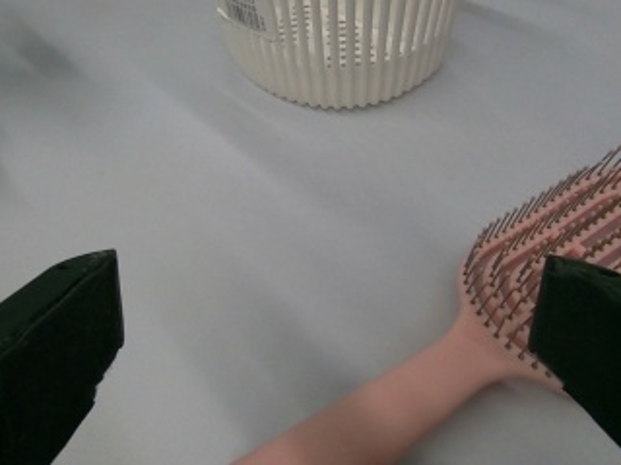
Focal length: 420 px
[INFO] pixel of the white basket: x=336, y=49
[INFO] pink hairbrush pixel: x=493, y=285
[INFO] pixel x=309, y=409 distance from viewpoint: 0.159 m.
